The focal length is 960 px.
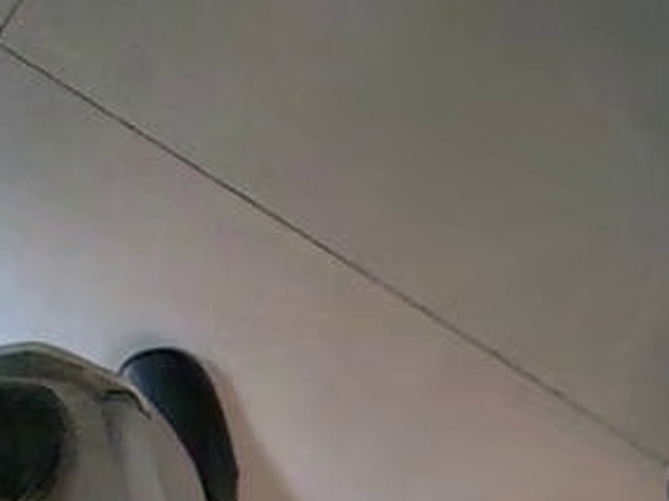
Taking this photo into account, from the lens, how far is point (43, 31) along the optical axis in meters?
0.605

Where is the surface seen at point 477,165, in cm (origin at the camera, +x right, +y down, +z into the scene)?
(9.0, -5.3, 61.8)

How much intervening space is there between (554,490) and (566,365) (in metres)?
0.082

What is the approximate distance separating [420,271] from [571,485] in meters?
0.171

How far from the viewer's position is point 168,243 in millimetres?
602

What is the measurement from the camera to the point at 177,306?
600 mm

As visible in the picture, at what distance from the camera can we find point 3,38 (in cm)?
60.4

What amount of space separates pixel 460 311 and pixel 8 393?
535 mm

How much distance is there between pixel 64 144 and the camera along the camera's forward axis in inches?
23.66

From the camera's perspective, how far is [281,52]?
61.1 cm

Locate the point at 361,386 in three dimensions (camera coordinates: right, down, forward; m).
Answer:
(0.017, 0.088, 0.606)

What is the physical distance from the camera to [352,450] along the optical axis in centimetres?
60.4

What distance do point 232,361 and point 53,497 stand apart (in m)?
0.510

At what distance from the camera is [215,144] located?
60.6 centimetres

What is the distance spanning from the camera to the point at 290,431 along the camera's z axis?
60.2 centimetres

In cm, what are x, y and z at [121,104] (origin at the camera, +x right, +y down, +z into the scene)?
(-13.3, -9.0, 60.4)

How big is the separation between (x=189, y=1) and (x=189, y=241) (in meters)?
0.148

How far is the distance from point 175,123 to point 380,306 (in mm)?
172
